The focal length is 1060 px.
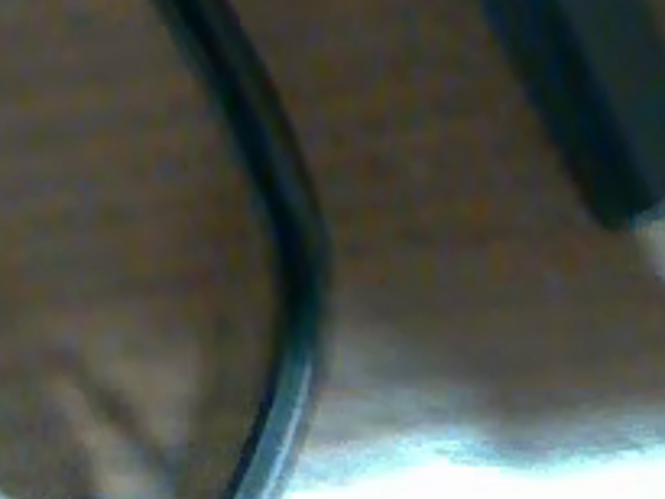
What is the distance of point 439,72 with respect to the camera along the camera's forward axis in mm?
88

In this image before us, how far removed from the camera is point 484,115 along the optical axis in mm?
88

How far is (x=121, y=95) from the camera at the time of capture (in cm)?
9.3

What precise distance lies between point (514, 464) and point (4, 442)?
46 mm

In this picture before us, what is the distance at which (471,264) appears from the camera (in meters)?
0.092

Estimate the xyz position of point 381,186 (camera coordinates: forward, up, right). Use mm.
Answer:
(92, 5, 4)

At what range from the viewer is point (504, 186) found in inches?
3.53

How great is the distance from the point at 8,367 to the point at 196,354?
0.017 m

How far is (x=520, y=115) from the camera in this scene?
0.087 meters

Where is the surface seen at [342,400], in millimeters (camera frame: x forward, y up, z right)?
(98, -14, 1)

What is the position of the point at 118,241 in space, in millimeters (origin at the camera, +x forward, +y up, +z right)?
(97, 1, -17)

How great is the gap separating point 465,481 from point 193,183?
0.036 m

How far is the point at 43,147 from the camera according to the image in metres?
0.096

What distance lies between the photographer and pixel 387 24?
87 millimetres

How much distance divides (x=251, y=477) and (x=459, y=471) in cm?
1.8

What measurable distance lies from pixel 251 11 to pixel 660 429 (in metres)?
0.051

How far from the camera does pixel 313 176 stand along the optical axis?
9.2 centimetres
